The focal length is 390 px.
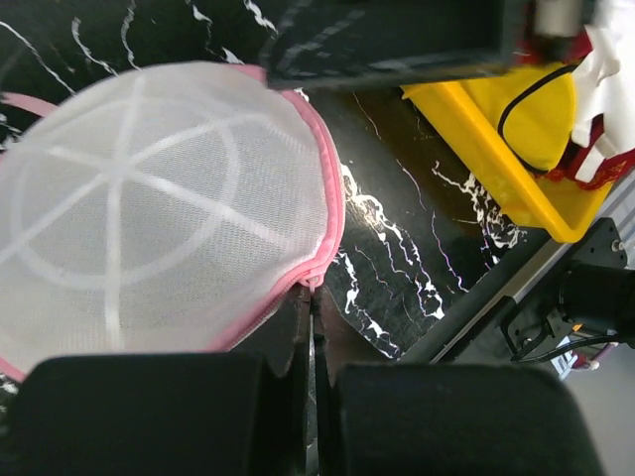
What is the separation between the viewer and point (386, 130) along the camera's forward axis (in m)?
0.33

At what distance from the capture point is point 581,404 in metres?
0.45

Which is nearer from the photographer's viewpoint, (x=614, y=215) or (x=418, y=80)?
(x=418, y=80)

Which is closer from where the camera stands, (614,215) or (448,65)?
(448,65)

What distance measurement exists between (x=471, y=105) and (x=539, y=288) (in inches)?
8.86

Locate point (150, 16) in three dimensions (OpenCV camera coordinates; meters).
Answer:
(-0.112, -0.149, 0.253)

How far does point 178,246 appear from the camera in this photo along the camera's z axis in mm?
141

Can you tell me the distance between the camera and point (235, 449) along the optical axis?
0.03 meters

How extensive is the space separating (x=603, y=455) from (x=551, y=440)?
1.988ft

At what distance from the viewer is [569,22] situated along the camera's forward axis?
0.10 meters

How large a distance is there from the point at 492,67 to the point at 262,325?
0.09 metres

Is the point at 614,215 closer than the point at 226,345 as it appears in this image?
No

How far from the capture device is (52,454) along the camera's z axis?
0.096 feet

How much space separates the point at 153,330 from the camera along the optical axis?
0.14 meters

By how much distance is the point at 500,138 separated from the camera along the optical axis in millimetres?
297

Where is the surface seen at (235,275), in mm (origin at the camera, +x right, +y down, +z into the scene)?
(-30, 12, 138)

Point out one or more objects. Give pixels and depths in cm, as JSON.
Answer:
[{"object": "yellow basket", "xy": [496, 169], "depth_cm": 32.7}]
